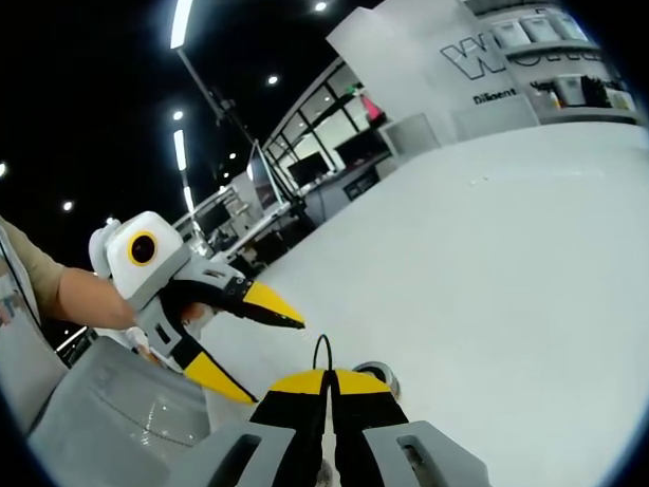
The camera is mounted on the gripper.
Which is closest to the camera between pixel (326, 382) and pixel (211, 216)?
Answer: Pixel (326, 382)
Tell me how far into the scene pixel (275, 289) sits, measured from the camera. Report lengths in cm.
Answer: 43.4 cm
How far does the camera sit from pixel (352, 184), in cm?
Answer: 200.8 cm
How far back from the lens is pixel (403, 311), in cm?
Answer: 20.1 cm
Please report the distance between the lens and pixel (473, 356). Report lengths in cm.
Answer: 11.6 cm
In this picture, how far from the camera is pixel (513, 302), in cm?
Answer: 12.8 cm
